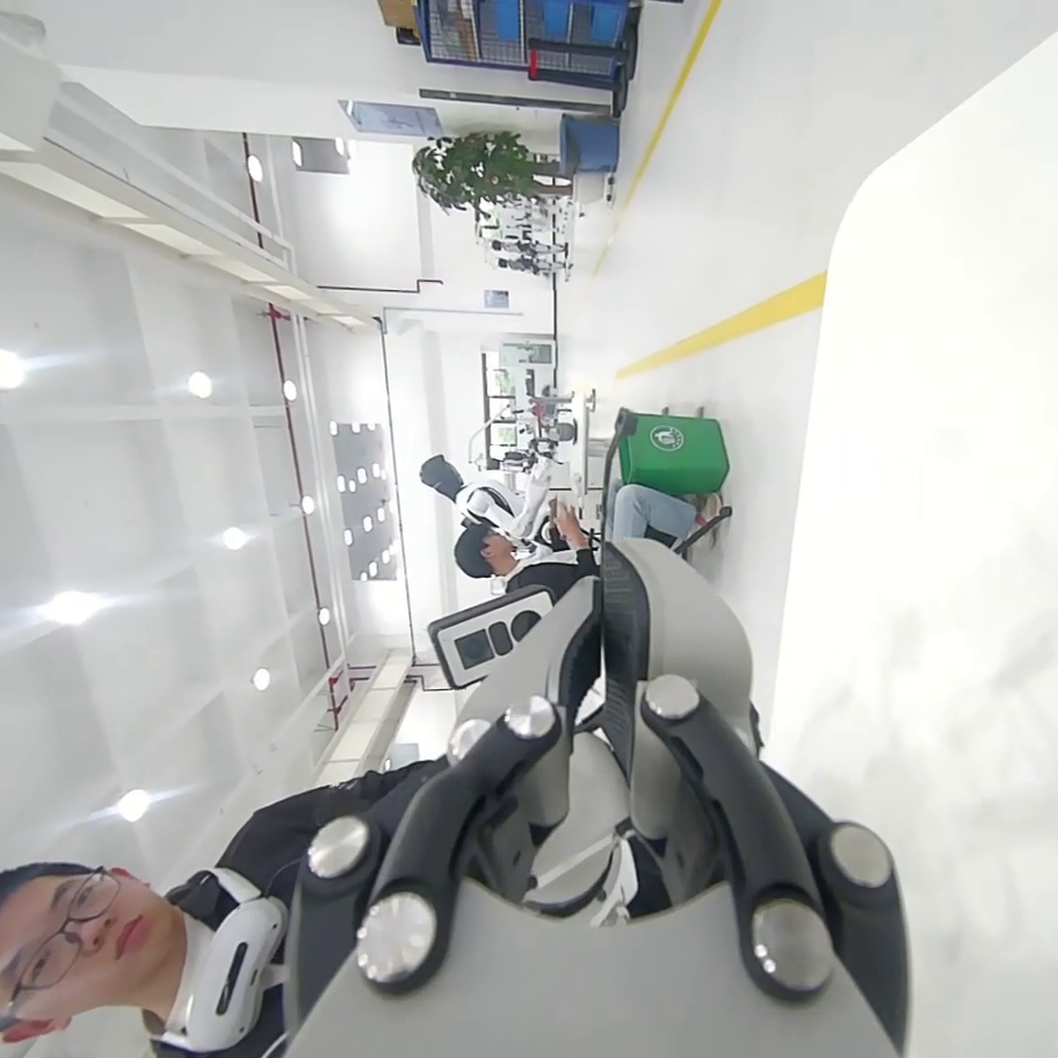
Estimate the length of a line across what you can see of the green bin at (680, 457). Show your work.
Actual size ≈ 49.4 cm
Opposite edges: (618, 451), (727, 459)
Apparent size = sqrt((727 - 618)^2 + (459 - 451)^2) = 109 px
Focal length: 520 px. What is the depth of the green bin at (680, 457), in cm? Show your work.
Depth = focal length * actual size / apparent size = 520 * 49.4 / 109 = 235.7 cm
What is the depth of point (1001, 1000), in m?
0.254
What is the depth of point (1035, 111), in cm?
24.3
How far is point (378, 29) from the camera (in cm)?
381.2
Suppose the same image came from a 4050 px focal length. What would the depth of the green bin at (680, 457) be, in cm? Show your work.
Depth = focal length * actual size / apparent size = 4050 * 49.4 / 109 = 1835.5 cm
